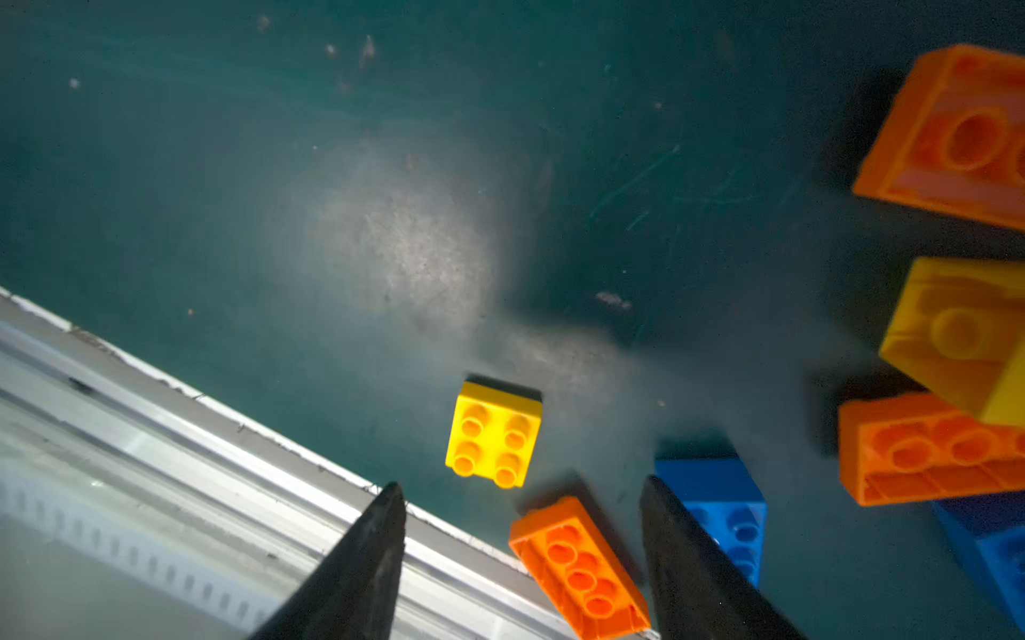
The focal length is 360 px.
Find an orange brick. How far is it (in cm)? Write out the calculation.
Location: (580, 566)
Opposite edges: (548, 596), (614, 553)
Apparent span = √((614 − 548)² + (596 − 553)²) = 79 px
Actual span ≈ 3.4 cm
Depth = focal length × actual span ÷ apparent span = 360 × 3.4 ÷ 79 = 15.5 cm
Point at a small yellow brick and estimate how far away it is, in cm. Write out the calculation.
Location: (494, 435)
Opposite edges: (482, 477), (505, 384)
Apparent span = √((505 − 482)² + (477 − 384)²) = 96 px
Actual span ≈ 3.6 cm
Depth = focal length × actual span ÷ apparent span = 360 × 3.6 ÷ 96 = 13.5 cm
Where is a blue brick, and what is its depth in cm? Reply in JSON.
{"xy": [721, 510], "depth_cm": 12.1}
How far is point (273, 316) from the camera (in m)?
0.140
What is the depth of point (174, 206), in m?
0.130
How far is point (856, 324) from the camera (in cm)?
11.6
